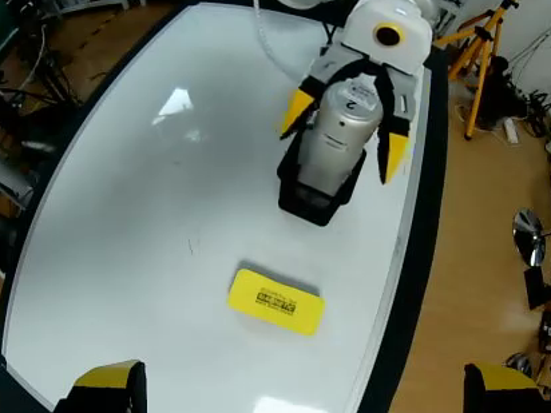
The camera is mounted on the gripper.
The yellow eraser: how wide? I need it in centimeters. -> 4.5 centimeters
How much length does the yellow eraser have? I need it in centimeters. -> 10.8 centimeters
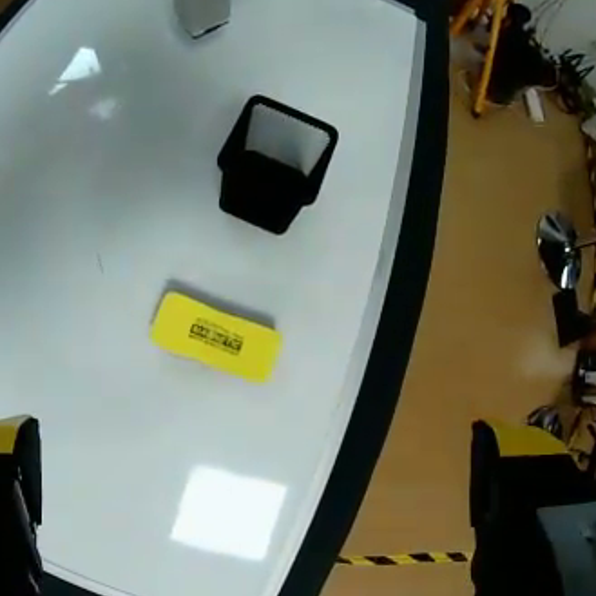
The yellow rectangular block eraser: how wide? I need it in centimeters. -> 4.6 centimeters
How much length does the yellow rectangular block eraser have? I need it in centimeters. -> 10.7 centimeters
